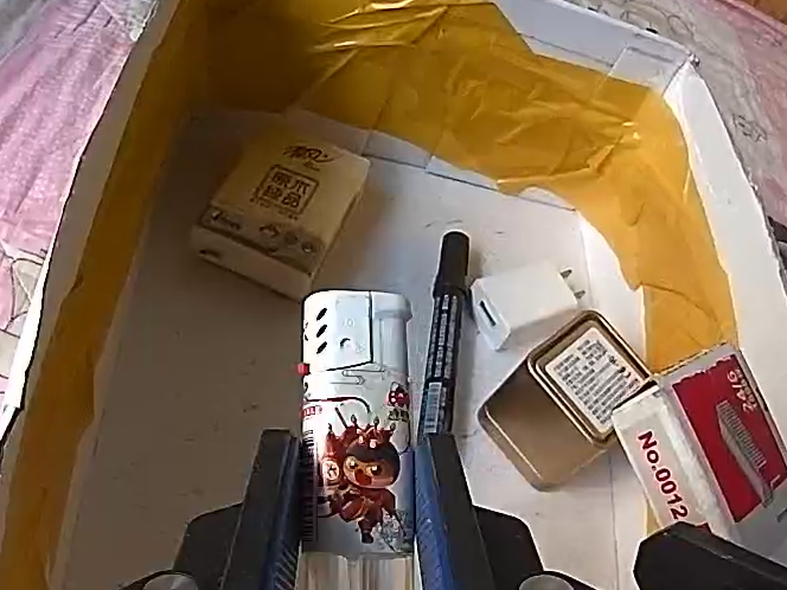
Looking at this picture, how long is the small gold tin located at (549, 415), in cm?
around 6.7 cm

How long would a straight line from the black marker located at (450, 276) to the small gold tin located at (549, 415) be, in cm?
around 8.8 cm

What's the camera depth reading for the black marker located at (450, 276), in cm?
around 33.0 cm

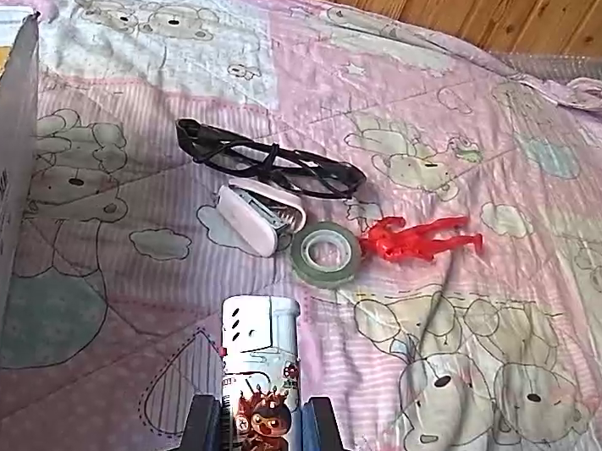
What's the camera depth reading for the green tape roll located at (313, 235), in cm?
around 36.1 cm

